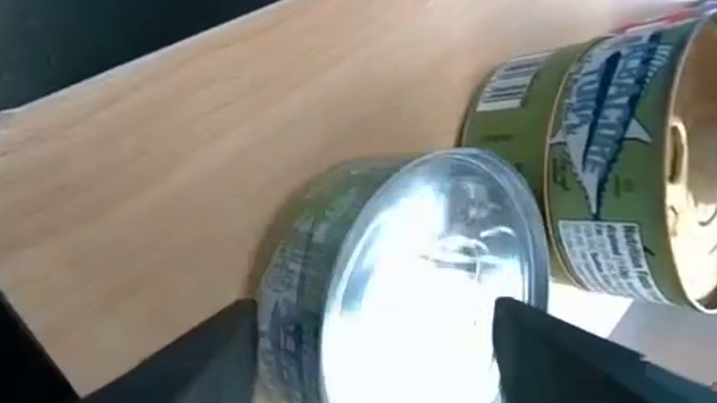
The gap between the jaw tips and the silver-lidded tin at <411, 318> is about 1.4 cm.
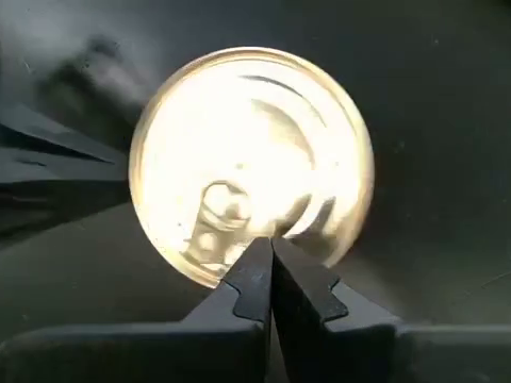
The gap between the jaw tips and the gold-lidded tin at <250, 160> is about 3.3 cm.
